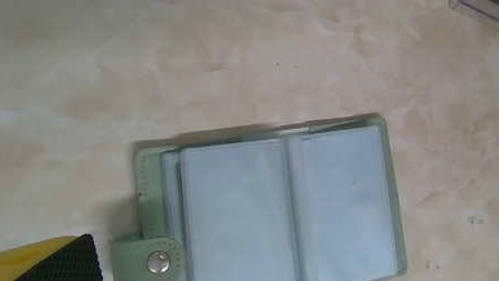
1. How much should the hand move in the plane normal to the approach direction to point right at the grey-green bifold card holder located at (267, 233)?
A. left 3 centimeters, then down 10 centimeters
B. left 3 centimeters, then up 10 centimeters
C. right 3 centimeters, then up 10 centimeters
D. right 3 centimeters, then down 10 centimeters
A
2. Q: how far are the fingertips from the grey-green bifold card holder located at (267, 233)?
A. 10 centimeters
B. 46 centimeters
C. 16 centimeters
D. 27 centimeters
C
